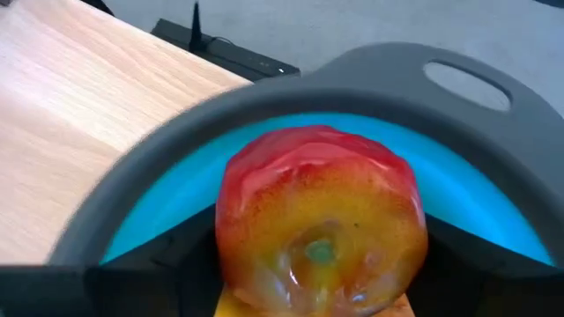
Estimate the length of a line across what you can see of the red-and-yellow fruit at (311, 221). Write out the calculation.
Physical span: about 5.3 cm
Edges: (216, 221), (424, 221)
Span in pixels = 424 - 216 = 208 px
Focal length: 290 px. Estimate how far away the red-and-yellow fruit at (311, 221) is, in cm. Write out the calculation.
Depth = focal length * physical span / span in pixels = 290 * 5.3 / 208 = 7.4 cm
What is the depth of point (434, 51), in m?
0.112
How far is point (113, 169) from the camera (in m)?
0.106
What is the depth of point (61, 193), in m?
0.191
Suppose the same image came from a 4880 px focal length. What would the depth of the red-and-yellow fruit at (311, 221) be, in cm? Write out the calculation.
Depth = focal length * physical span / span in pixels = 4880 * 5.3 / 208 = 124.3 cm
